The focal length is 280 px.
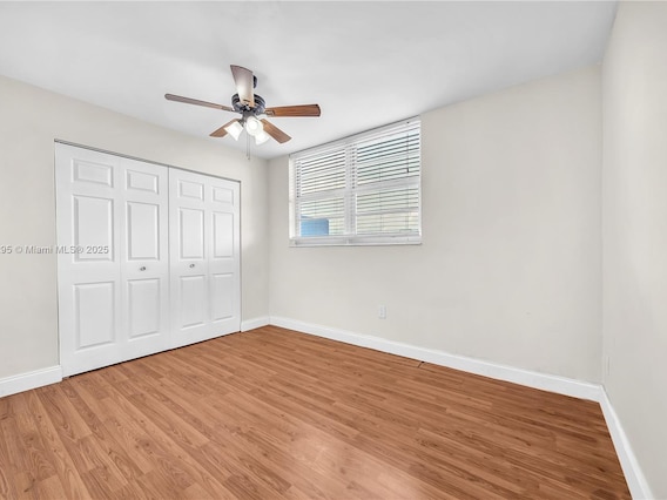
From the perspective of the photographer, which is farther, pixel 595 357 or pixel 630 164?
pixel 595 357

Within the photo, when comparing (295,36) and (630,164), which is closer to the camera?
(630,164)

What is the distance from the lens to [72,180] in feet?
8.30

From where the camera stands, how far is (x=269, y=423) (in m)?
1.82

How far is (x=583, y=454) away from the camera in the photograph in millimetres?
1504

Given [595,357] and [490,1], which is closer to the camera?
[490,1]

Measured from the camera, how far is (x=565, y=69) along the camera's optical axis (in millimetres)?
2128

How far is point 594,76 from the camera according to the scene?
2047 millimetres

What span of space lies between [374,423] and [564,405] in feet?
4.49

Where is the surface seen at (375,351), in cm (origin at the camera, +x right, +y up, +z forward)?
(46, -112, 312)

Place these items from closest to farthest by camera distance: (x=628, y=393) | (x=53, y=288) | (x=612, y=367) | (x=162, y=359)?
1. (x=628, y=393)
2. (x=612, y=367)
3. (x=53, y=288)
4. (x=162, y=359)

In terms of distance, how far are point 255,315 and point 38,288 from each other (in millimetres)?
2271

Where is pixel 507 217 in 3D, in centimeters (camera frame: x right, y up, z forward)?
(147, 27, 238)

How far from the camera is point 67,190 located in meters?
2.51

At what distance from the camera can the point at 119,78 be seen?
222 cm

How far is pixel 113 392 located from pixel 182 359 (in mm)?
707

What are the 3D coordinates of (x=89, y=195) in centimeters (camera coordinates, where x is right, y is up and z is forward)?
(-228, 51, 263)

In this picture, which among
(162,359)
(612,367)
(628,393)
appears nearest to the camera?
(628,393)

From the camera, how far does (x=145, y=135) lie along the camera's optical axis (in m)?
2.97

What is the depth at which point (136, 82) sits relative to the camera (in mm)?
2281

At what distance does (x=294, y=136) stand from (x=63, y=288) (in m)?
2.69

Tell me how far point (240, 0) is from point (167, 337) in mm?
3159

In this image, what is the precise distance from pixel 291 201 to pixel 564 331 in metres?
3.26
